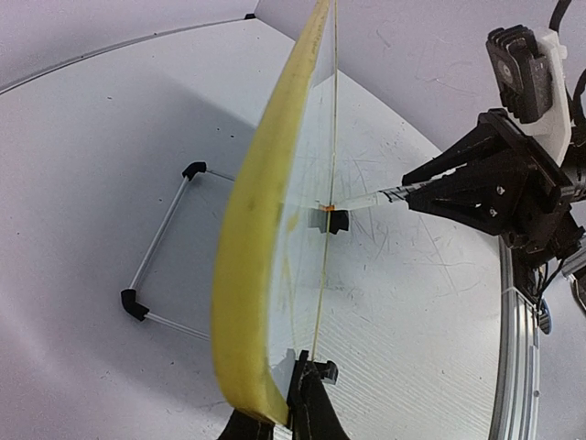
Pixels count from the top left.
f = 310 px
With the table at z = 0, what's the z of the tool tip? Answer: The drop is 13.9 cm.
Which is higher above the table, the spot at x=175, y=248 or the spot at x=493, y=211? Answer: It's the spot at x=493, y=211.
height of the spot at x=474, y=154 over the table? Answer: Its height is 17.4 cm.
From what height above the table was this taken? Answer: It's 23.6 cm up.
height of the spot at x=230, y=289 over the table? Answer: Its height is 18.3 cm.
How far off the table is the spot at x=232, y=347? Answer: It's 17.8 cm up.
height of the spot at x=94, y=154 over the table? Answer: It's 0.0 cm up.
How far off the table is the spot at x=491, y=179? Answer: It's 17.7 cm up.
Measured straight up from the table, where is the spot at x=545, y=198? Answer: It's 19.8 cm up.
